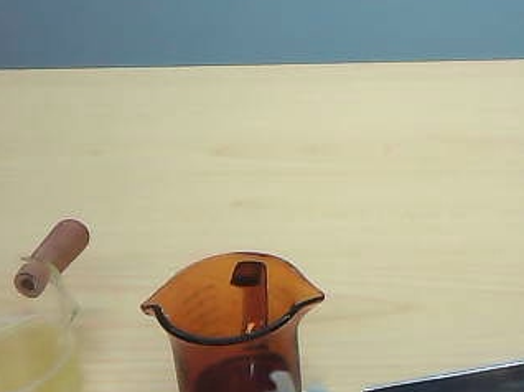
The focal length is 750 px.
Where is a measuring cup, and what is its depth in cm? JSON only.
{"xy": [231, 310], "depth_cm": 33.5}
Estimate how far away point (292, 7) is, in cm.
175.9
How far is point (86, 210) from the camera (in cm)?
48.9
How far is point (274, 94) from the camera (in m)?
0.66
